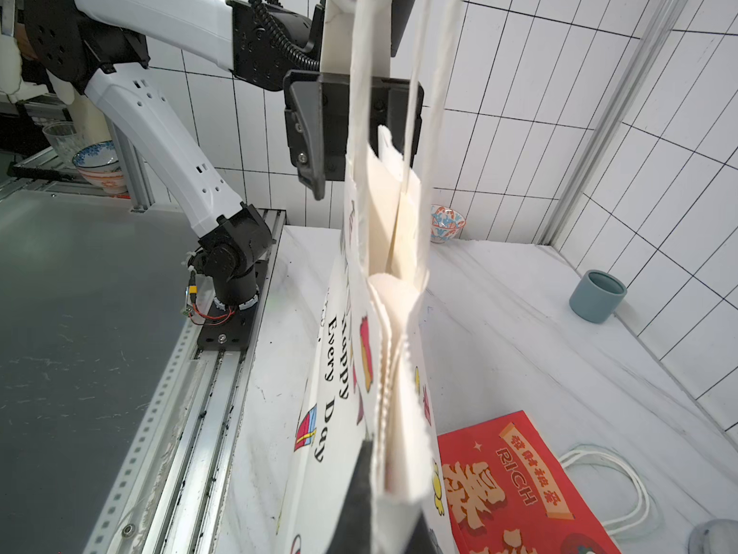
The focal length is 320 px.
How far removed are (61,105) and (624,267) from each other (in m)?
1.529

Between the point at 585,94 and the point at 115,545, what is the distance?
987mm

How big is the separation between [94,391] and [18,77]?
57.5 cm

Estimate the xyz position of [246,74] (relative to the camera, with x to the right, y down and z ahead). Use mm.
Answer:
(-124, -192, 328)

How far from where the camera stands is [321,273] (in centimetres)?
62.5

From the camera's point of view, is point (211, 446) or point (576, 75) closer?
point (211, 446)

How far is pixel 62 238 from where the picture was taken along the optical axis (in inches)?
23.42

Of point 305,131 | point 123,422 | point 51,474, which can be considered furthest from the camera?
point 123,422

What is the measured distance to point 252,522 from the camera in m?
0.321

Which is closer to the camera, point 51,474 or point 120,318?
point 51,474

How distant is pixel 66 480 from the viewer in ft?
1.071

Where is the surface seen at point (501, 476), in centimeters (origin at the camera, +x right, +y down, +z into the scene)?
(15.8, 22.0, 37.3)

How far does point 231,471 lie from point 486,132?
2.401ft

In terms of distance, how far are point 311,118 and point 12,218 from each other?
29.48 inches

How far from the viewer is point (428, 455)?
69mm

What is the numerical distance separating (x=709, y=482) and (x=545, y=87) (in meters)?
0.675

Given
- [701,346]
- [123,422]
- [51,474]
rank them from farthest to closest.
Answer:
[701,346], [123,422], [51,474]

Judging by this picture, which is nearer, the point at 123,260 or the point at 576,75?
the point at 123,260

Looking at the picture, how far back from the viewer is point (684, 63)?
56.1 cm

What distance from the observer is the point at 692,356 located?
0.532 metres

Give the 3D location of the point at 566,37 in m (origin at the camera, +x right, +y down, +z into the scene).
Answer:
(0.384, -0.432, 0.605)

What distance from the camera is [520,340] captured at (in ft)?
1.827

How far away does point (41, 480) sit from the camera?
12.75 inches
